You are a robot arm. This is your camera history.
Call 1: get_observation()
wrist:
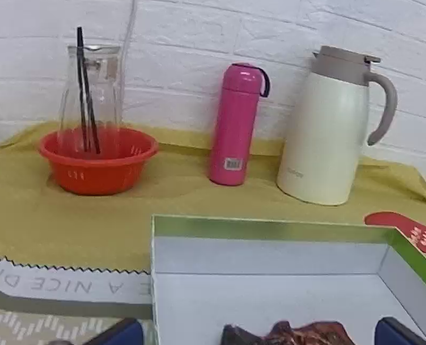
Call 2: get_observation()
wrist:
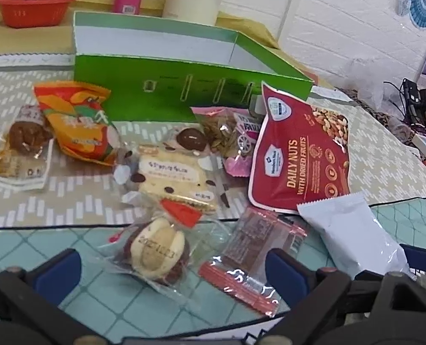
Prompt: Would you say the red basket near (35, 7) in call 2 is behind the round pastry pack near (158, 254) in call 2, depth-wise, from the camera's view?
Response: Yes

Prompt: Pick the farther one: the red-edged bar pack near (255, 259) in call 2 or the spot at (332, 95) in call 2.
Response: The spot at (332, 95) in call 2

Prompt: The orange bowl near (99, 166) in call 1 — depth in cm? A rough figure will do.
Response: 51 cm

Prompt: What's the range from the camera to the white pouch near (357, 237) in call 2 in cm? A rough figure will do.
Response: 23 cm

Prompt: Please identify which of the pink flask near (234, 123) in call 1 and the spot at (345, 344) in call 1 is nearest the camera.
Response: The spot at (345, 344) in call 1

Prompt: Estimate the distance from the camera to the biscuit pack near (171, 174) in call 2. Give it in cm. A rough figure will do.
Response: 24 cm

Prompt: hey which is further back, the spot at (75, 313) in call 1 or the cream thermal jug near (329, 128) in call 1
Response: The cream thermal jug near (329, 128) in call 1

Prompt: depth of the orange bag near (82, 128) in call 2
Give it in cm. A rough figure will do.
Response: 23 cm

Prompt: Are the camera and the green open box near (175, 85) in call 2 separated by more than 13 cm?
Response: Yes

